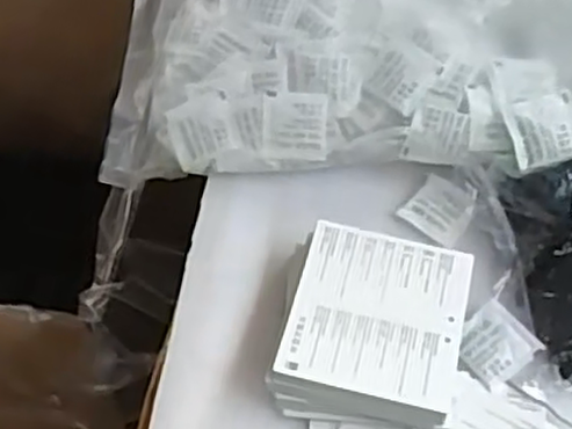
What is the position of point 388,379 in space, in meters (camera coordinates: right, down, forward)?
(0.052, 0.084, 0.422)

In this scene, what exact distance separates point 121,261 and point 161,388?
249 millimetres

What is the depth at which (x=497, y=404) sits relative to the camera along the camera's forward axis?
0.455 meters

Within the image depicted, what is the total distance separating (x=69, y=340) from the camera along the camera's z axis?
0.679 meters

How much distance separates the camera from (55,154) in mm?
1173

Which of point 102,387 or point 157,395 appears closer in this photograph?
point 157,395

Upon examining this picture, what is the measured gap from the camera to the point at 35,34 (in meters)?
1.031

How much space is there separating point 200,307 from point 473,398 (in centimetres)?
16.2

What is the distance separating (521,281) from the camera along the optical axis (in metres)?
0.492

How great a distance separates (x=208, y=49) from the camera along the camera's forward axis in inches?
21.64

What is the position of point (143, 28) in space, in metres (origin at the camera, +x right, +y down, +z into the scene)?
(-0.105, -0.136, 0.628)

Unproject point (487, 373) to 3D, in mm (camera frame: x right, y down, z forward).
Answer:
(113, 89, 464)

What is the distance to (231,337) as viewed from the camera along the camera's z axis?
471 mm

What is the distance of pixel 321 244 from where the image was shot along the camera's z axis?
476 mm

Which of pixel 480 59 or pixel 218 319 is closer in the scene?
pixel 218 319

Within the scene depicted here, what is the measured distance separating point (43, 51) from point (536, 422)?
0.802m

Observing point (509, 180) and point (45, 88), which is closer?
point (509, 180)

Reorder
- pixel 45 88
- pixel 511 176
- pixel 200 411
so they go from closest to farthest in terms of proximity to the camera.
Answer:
1. pixel 200 411
2. pixel 511 176
3. pixel 45 88

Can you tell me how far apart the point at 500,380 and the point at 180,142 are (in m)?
0.243

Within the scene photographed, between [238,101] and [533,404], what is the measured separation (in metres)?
0.252

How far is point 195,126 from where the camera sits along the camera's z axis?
0.532 metres

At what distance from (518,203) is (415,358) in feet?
0.406

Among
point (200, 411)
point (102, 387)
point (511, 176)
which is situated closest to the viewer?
point (200, 411)
